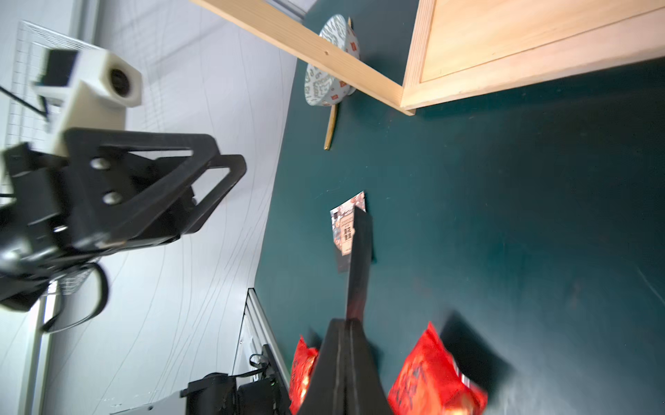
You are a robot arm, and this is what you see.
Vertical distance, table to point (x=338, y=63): 11.0cm
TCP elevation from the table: 13.8cm
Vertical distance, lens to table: 20.1cm
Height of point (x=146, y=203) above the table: 21.6cm
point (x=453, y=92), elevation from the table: 2.3cm
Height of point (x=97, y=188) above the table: 23.8cm
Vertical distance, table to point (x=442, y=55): 2.1cm
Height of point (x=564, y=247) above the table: 0.0cm
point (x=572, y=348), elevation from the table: 0.0cm
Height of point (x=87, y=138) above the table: 24.8cm
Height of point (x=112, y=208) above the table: 22.9cm
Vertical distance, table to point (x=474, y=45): 2.1cm
